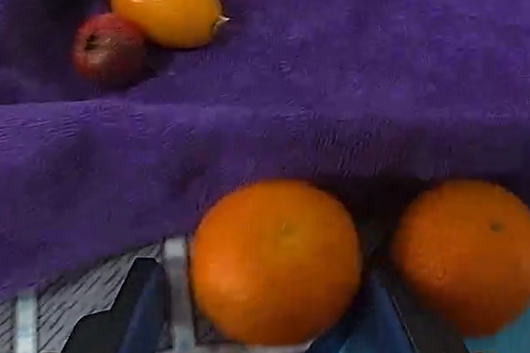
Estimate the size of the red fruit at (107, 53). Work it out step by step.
Physical size ≈ 2.1 cm
Edges: (94, 81), (125, 19)
Size in the image = √((125 - 94)² + (81 - 19)²) = 69 px
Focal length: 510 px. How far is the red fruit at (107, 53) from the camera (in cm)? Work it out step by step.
Distance from the camera = focal length · physical size / size in the image = 510 · 2.1 / 69 = 15.5 cm
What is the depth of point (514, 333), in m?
0.118
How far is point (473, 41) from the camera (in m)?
0.183
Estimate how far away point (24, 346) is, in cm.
11.1
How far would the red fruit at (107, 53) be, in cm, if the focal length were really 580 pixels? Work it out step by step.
Distance from the camera = focal length · physical size / size in the image = 580 · 2.1 / 69 = 17.7 cm
